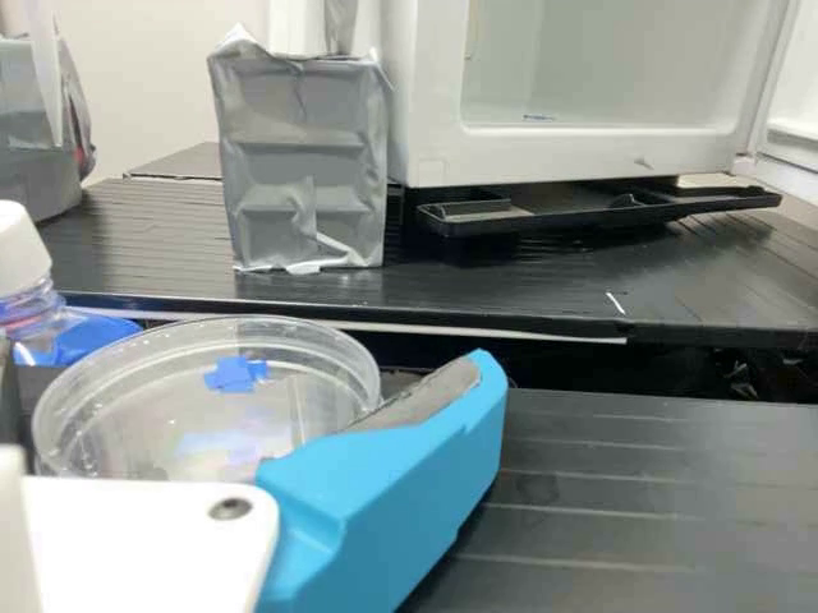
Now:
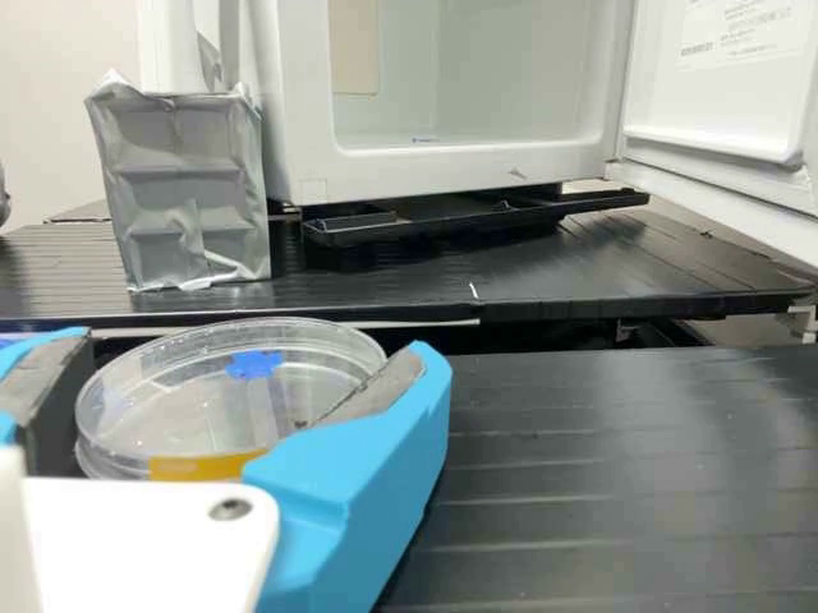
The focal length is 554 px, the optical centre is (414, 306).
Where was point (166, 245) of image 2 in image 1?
[278, 224]
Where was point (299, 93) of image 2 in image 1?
[430, 63]
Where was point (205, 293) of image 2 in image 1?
[312, 278]
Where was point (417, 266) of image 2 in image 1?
[539, 263]
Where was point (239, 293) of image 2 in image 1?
[348, 281]
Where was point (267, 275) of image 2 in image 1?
[378, 263]
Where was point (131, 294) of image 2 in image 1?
[236, 274]
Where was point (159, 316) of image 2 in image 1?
[272, 302]
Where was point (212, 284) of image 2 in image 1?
[321, 268]
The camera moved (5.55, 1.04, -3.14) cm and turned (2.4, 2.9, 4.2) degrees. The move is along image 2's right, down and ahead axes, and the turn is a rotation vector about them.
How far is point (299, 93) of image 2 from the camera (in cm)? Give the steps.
Same point in image 1: (430, 63)
Lens distortion: small
Without the rotation = (430, 63) rotated by (-2.4, -2.9, -4.2) degrees = (385, 91)
Disparity in x = 385 - 299 = 86 px
Pixels from centre = 385 - 414 = -29 px
Depth = (focal length × move right - pixels from centre × move ahead) / disparity = (554 × 5.55 - (-29) × (-3.14)) / 86 = (3074.7 - 91.06) / 86 = 2983.64 / 86 = 34.7 cm
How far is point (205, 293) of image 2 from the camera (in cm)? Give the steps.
Same point in image 1: (312, 278)
Lens distortion: small
Without the rotation = (312, 278) rotated by (-2.4, -2.9, -4.2) degrees = (282, 310)
Disparity in x = 282 - 205 = 77 px
Pixels from centre = 282 - 414 = -132 px
Depth = (focal length × move right - pixels from centre × move ahead) / disparity = (554 × 5.55 - (-132) × (-3.14)) / 77 = (3074.7 - 414.48) / 77 = 2660.22 / 77 = 34.5 cm
